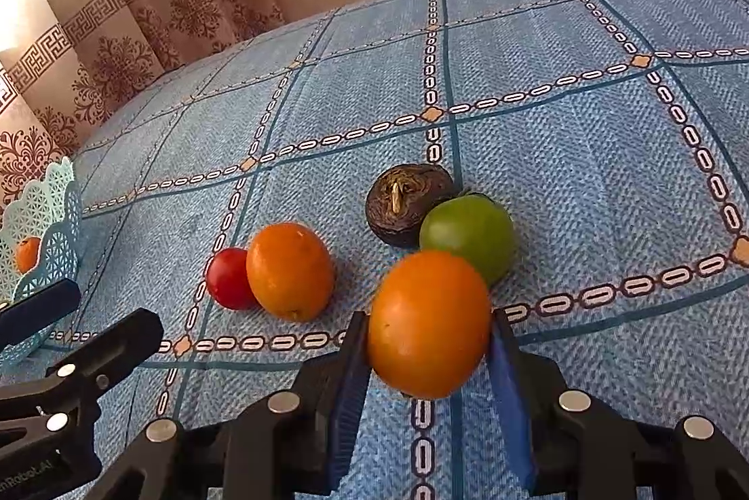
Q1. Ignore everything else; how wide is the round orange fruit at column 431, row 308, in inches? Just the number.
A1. 1.3

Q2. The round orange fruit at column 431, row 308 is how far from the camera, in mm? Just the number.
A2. 108

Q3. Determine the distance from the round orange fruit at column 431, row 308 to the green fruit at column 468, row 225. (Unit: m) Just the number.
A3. 0.044

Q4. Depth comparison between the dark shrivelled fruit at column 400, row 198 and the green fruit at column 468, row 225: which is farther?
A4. dark shrivelled fruit

